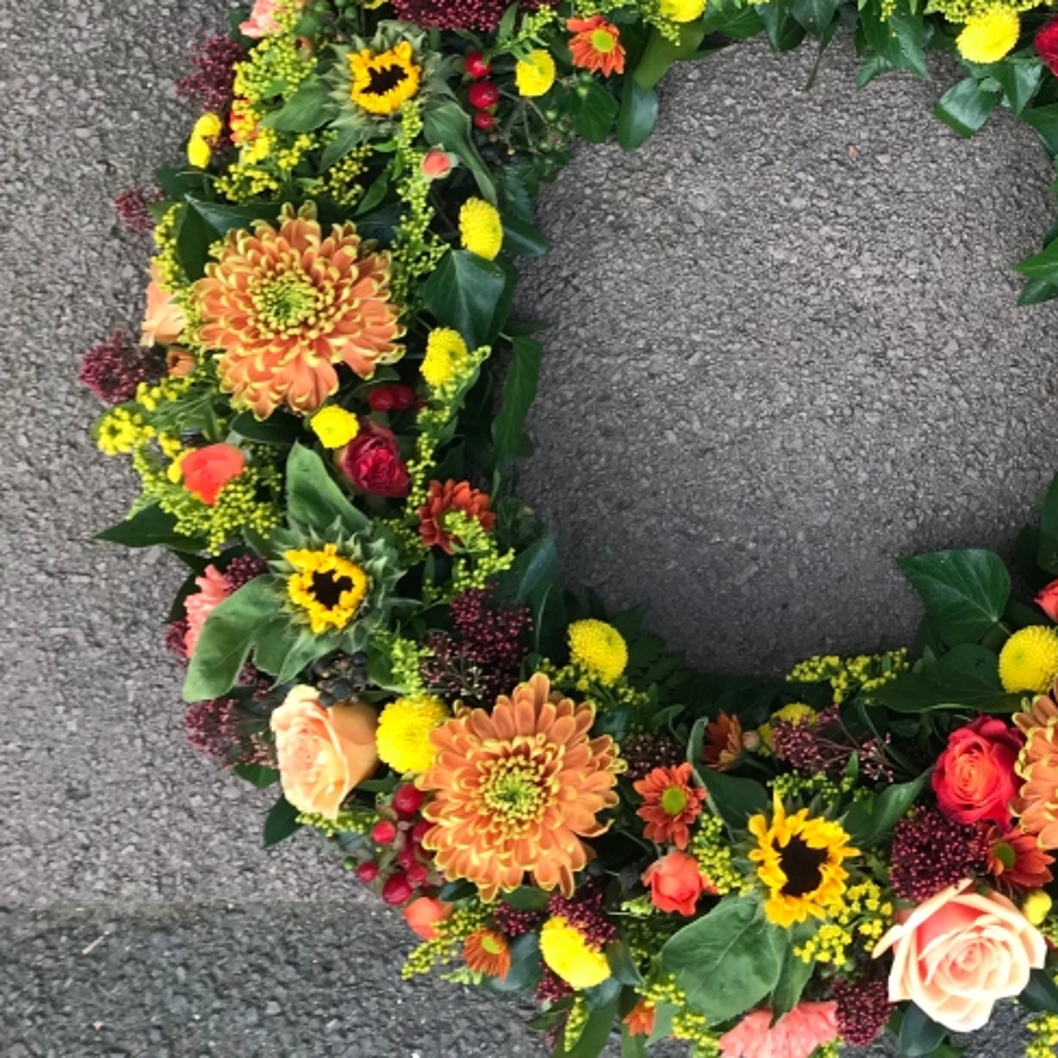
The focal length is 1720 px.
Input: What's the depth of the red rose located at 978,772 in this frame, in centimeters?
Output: 69.1 centimeters
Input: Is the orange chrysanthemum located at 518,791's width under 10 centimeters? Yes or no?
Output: yes
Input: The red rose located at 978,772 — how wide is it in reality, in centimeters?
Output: 4.4 centimeters
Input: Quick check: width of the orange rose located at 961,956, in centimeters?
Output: 6.1 centimeters
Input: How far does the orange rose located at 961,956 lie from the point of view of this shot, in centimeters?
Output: 67.3 centimeters
